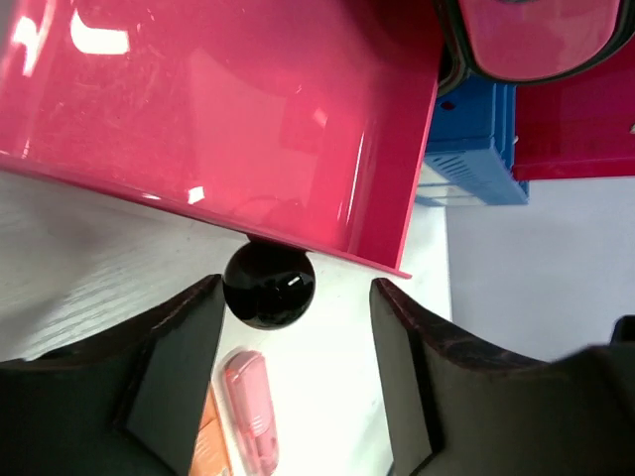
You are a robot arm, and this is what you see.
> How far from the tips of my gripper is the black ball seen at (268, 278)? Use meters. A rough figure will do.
0.02 meters
